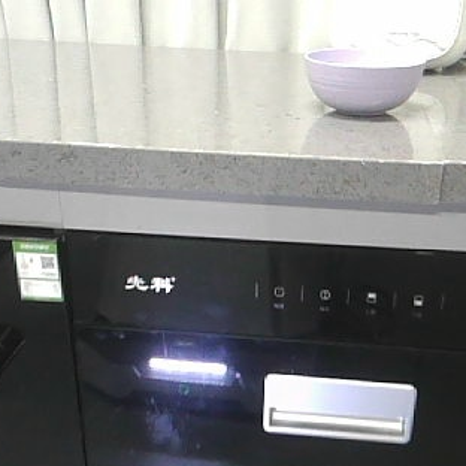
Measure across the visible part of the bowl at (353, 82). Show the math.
Actual span ~ 11.4 cm
Edges: (309, 82), (417, 82)
Span in the image = 417 - 309 = 108 px
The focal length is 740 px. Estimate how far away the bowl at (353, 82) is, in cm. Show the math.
Depth = focal length * actual span / span in the image = 740 * 11.4 / 108 = 78.1 cm
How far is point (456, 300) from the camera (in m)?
0.75
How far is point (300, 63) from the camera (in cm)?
113.5
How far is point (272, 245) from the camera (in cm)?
73.5
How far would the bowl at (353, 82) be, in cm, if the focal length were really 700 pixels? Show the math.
Depth = focal length * actual span / span in the image = 700 * 11.4 / 108 = 73.9 cm
